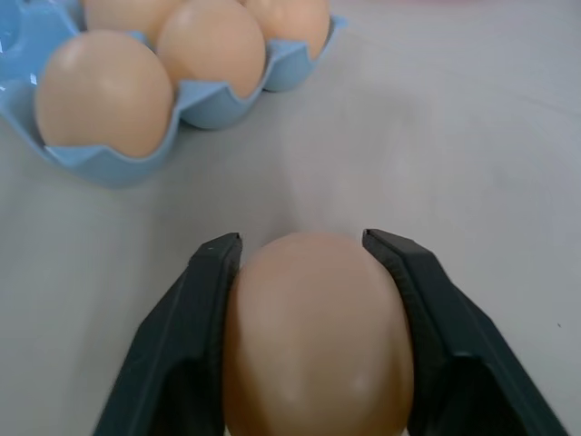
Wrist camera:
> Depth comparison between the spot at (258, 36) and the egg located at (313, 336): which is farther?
The spot at (258, 36) is the more distant one.
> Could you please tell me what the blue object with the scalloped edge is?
It is an egg tray.
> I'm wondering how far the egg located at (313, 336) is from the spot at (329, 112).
roughly 12.8cm
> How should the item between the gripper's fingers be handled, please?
Gently, with a light grip.
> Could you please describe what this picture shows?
A dark two-fingered gripper is around a brown egg above a pale surface, with more brown eggs sitting in a blue holder nearby.
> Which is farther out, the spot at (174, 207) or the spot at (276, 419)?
The spot at (174, 207) is deeper.
